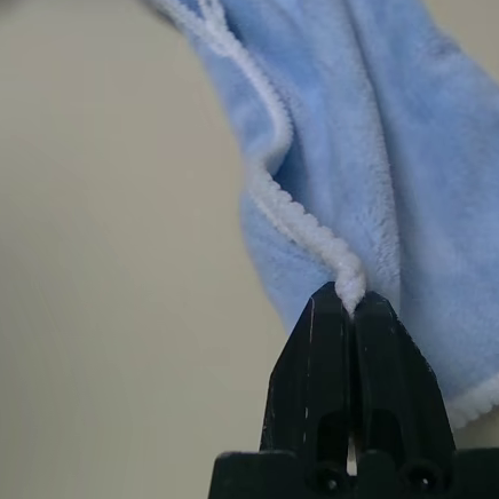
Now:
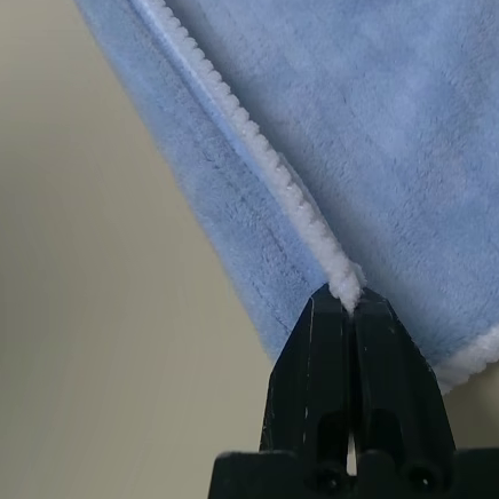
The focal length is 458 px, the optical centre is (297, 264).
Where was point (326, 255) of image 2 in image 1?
moved
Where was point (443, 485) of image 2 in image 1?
on the gripper
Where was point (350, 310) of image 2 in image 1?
on the gripper
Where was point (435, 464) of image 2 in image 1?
on the gripper
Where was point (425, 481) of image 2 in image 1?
on the gripper
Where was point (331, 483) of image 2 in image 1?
on the gripper
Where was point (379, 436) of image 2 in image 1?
on the gripper
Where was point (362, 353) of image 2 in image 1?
on the gripper
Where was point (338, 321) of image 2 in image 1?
on the gripper
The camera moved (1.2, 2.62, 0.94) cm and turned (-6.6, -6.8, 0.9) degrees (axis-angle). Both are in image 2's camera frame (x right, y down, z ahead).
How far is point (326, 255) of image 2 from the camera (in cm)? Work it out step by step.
Match in image 1: it moved, so can't triangulate
Estimated depth ~ 13.2 cm
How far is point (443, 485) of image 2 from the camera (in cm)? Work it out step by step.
Match in image 1: it moves with the camera, so can't triangulate
Estimated depth ~ 6.7 cm
